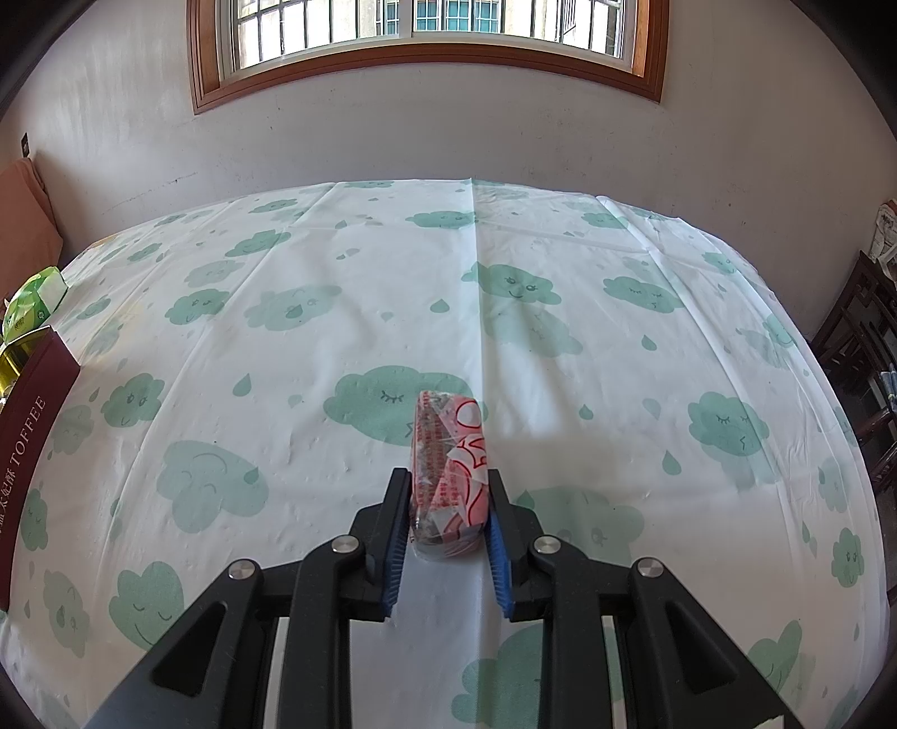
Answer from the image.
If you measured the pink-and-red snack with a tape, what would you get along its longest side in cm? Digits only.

5.4

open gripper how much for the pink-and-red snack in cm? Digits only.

2.2

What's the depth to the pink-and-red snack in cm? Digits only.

9.9

